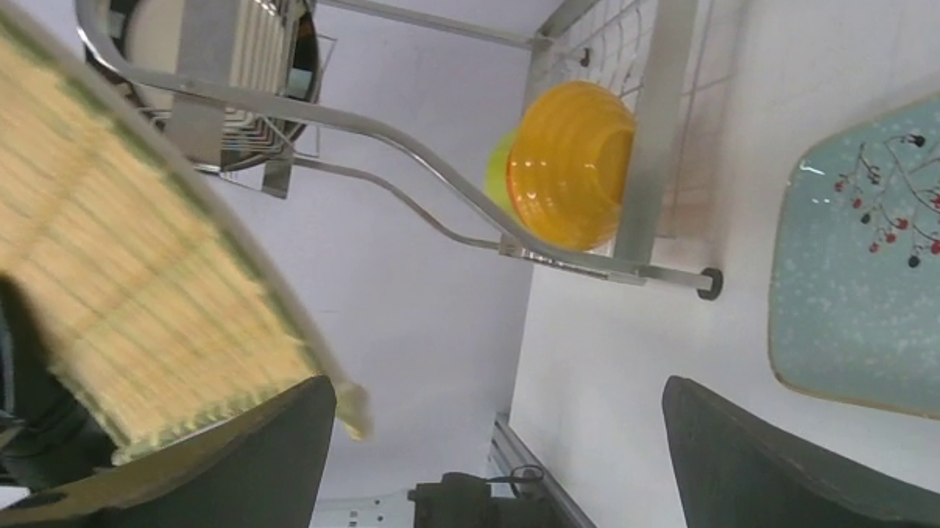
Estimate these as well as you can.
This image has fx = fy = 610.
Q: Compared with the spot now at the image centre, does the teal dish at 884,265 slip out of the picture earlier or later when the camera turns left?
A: earlier
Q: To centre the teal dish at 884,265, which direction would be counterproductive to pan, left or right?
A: left
